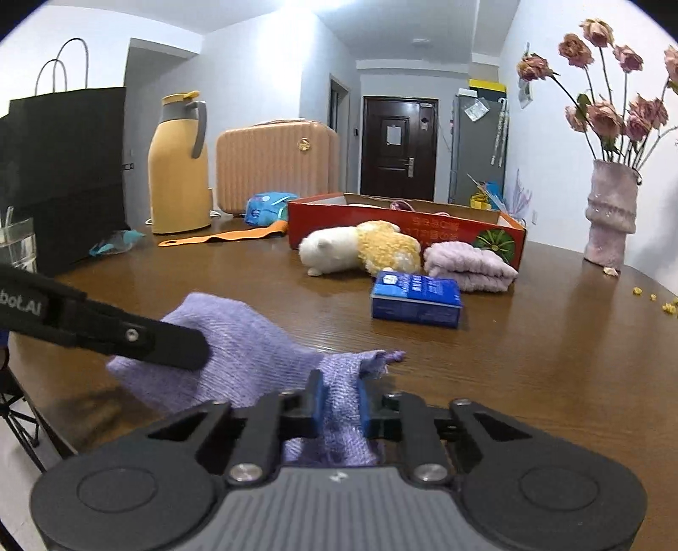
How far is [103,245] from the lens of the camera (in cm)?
42.3

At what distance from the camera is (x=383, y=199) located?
22.92 inches

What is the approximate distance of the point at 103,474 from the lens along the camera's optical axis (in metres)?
0.044

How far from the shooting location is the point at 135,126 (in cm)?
302.8

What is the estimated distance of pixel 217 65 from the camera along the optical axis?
2465mm

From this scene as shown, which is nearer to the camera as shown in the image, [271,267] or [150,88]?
[271,267]

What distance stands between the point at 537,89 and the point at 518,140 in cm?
62.4

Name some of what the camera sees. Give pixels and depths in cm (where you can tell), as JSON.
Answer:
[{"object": "blue packet", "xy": [418, 293], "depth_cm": 24.3}, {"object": "purple cloth", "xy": [254, 339]}]

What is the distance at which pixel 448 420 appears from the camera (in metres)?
0.086

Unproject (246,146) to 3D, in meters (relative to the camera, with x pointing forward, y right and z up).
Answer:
(0.662, -0.224, 0.380)

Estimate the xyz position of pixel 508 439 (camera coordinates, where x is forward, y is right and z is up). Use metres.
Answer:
(0.070, 0.045, -0.036)

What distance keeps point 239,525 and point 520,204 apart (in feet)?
8.181

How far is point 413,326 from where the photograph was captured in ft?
0.804

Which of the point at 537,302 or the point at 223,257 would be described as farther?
the point at 223,257

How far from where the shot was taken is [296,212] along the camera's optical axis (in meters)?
0.422

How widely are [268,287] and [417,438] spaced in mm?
265

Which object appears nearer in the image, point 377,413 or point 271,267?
point 377,413

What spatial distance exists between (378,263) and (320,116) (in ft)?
10.937
